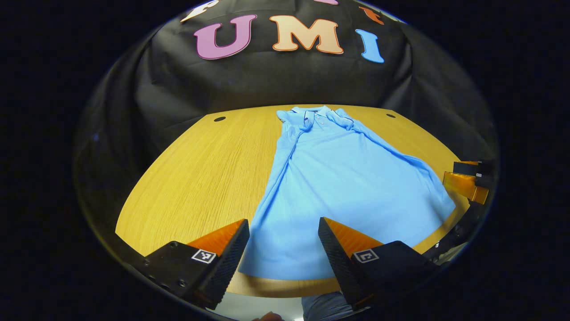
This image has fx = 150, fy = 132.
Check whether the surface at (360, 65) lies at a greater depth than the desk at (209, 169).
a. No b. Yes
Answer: b. Yes
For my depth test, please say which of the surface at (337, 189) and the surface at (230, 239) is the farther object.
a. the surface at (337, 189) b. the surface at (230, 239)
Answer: a. the surface at (337, 189)
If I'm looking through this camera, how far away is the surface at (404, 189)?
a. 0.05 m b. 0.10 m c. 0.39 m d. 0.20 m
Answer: d. 0.20 m
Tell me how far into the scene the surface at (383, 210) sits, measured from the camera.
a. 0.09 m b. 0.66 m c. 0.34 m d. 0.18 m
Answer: d. 0.18 m
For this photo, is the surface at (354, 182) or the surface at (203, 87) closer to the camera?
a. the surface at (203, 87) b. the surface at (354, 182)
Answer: b. the surface at (354, 182)
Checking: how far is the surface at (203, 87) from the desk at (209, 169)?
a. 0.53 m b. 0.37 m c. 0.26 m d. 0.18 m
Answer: a. 0.53 m
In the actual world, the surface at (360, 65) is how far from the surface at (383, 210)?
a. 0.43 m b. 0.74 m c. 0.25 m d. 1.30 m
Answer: b. 0.74 m
